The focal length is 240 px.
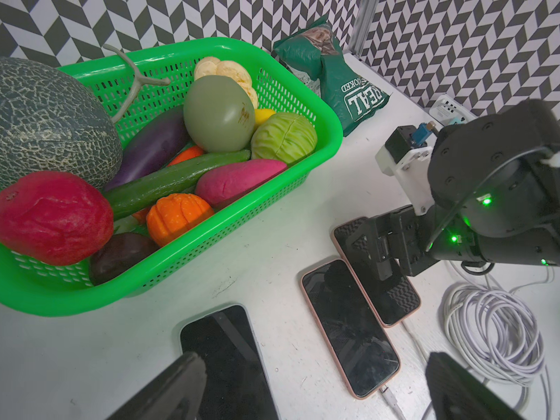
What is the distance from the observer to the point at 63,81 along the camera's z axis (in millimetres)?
239

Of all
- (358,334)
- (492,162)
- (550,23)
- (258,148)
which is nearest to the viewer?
(492,162)

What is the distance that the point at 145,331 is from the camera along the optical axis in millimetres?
259

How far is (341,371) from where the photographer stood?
0.846 ft

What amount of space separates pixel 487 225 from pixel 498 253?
43mm

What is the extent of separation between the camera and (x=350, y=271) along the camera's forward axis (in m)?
0.317

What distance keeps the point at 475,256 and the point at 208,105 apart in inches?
13.46

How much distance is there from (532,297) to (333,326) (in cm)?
34.2

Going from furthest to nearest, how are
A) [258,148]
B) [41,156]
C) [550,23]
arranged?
[550,23], [258,148], [41,156]

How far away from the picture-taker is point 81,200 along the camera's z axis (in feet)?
0.647

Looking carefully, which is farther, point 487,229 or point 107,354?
point 107,354

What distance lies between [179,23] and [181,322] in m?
0.411

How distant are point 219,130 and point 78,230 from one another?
195 millimetres

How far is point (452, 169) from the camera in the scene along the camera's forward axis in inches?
6.48

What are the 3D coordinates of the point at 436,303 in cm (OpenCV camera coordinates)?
(22.3, 12.5, 31.7)

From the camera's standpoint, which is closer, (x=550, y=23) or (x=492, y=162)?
(x=492, y=162)

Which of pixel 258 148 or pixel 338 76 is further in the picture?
pixel 338 76

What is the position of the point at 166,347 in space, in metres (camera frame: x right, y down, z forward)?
(-0.121, 0.137, 0.254)

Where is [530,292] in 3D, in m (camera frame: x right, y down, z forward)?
(0.403, 0.123, 0.348)

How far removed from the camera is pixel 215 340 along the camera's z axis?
260 mm

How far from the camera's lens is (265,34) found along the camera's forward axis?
506mm

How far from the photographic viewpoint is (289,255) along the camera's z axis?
0.325 metres

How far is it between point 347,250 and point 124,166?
31.7 cm
